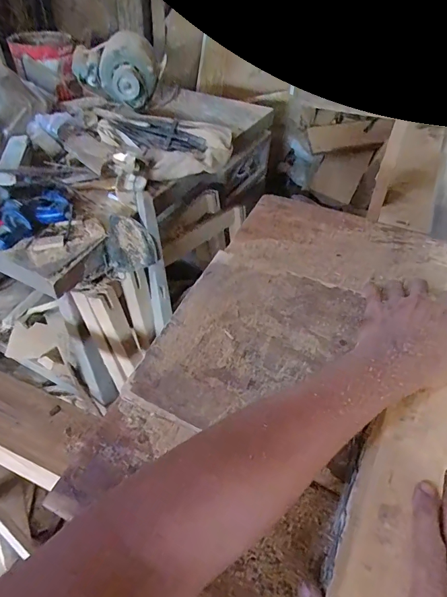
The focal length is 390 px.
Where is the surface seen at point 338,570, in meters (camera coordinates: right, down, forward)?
(0.080, 0.190, 0.270)

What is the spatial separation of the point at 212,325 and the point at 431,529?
0.879 feet

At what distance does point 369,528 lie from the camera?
0.946 ft

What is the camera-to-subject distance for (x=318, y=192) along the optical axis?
1.515 metres

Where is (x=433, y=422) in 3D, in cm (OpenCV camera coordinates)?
(18.6, 10.9, 34.1)

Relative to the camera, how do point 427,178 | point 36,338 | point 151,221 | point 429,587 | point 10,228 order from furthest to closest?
point 36,338, point 427,178, point 151,221, point 10,228, point 429,587

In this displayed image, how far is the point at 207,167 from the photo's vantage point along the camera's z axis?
93.2 centimetres

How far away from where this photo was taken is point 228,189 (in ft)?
3.751

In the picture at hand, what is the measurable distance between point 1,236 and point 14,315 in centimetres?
48.5

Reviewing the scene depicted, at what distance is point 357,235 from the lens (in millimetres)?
562

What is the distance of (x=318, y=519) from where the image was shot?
12.68 inches

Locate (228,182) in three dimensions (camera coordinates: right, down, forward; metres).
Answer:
(0.015, -0.338, 1.132)

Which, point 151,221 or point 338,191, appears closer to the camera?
point 151,221

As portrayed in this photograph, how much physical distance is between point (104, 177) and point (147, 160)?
4.30 inches

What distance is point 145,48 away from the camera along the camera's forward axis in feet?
3.507

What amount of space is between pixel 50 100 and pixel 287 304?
2.989 ft

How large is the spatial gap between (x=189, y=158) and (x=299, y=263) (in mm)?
547

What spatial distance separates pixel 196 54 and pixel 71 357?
1347mm

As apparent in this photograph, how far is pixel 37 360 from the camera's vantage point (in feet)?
3.723

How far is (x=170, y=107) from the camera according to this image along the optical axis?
1.165m

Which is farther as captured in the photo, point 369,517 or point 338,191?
point 338,191

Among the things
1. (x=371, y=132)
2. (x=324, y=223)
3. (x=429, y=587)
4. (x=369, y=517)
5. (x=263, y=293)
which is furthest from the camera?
(x=371, y=132)

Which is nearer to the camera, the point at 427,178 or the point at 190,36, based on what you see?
the point at 427,178
